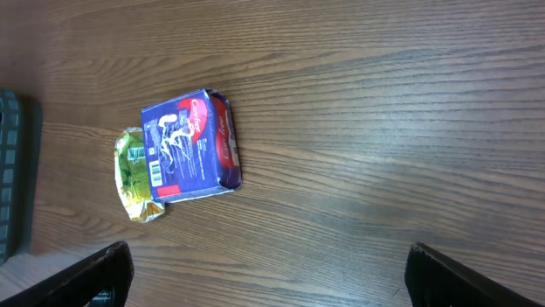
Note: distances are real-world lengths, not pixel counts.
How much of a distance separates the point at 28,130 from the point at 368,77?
2.083ft

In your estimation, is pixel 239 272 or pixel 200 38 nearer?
pixel 239 272

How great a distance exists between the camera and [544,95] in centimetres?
26.4

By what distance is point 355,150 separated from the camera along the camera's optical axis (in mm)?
329

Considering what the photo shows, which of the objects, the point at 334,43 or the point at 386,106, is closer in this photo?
the point at 386,106

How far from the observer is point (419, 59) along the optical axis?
30.4 centimetres

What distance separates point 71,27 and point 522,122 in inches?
28.11

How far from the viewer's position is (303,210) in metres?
0.353

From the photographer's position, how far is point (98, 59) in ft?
1.655

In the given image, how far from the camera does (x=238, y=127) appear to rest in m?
0.389

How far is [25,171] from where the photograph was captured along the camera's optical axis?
1.824 feet

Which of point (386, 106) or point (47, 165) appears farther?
point (47, 165)

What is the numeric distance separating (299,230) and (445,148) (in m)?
0.188

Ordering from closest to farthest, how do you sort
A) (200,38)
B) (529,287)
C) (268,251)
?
(529,287)
(268,251)
(200,38)

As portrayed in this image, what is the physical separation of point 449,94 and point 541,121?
0.079 m

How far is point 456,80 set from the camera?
29.1cm

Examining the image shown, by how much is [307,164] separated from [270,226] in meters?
0.095

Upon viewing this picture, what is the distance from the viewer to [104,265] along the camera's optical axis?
79 millimetres

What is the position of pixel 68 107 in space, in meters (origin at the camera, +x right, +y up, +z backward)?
(-0.394, 0.089, -0.535)

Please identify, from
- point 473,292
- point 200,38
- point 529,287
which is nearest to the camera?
point 473,292

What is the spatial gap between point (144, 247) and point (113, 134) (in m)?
0.200

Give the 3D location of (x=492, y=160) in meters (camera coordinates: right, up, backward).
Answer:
(0.215, -0.007, -0.279)

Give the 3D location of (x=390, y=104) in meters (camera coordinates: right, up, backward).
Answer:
(0.131, 0.054, -0.315)
